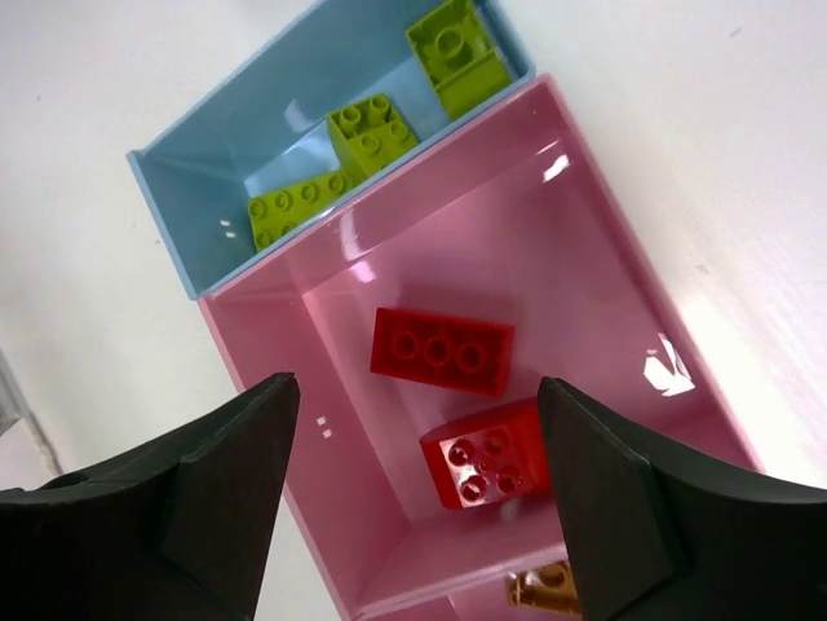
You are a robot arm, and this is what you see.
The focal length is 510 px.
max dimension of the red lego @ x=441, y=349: 0.065 meters.
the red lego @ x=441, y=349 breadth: 0.032 meters.
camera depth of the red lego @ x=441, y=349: 0.237 meters.
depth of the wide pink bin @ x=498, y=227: 0.245 meters.
